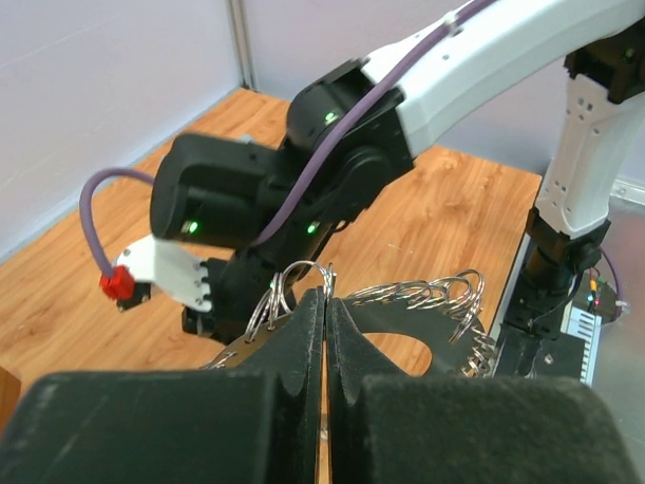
In this picture, how far from the camera is the point at [527, 37]?
Answer:
Roughly 0.256 metres
In this picture, how far from the camera is the point at [357, 184]?
Answer:
Roughly 0.257 metres
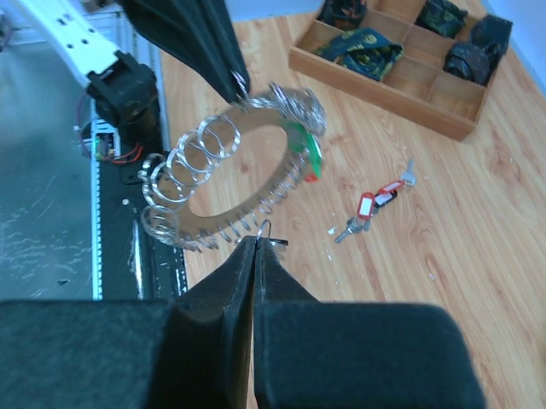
In this picture, how far from the camera is the point at [167, 82]?
Answer:
Roughly 0.619 metres
In this picture, how far from the camera is the point at [519, 367]?
Answer:
Roughly 0.442 metres
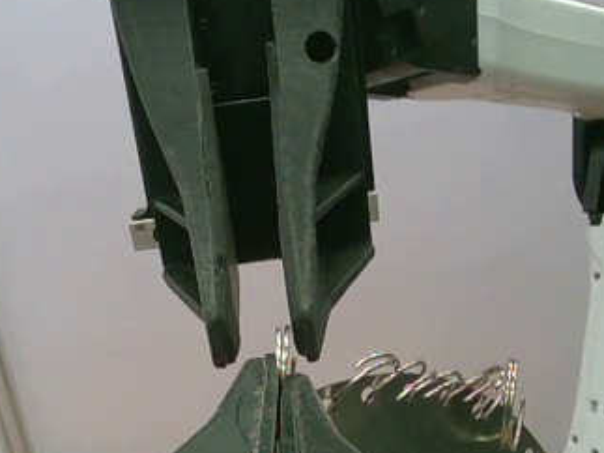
In this picture, how far from the camera is the point at [51, 446]?
Answer:
Roughly 1.001 metres
In this picture, how far from the camera is the point at [172, 337]?
Answer:
Roughly 0.915 metres
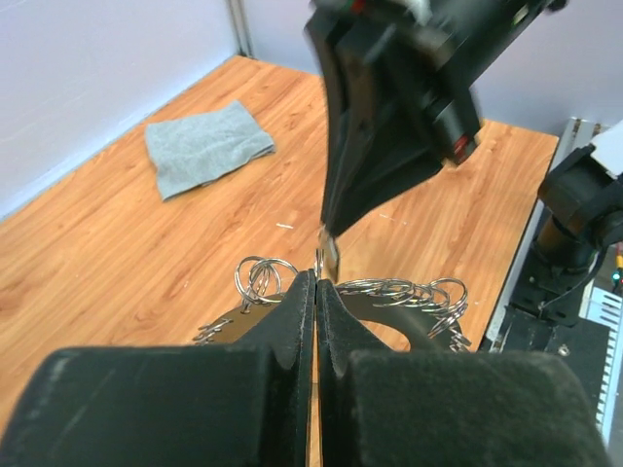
In this picture, how far from the camera is the point at [421, 261]?
Answer:
Roughly 0.498 metres
In this picture, how far from the camera is the point at [350, 136]?
Answer:
Roughly 0.197 metres
